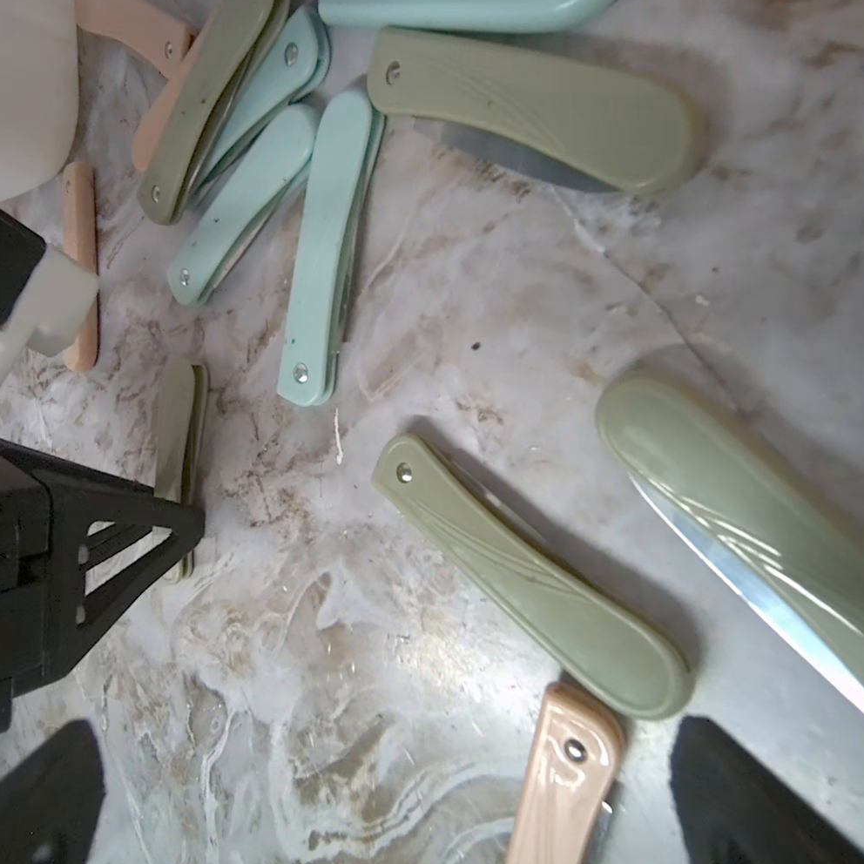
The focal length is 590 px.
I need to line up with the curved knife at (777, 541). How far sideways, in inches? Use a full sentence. The arm's lateral step to align the jaws with the curved knife at (777, 541) is 3 in to the right.
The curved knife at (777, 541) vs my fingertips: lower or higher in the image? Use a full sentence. The curved knife at (777, 541) is higher in the image.
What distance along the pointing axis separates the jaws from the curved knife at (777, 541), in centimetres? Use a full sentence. Ignoring sideways offset, the curved knife at (777, 541) is ahead of the fingertips along the tool axis by 3 cm.
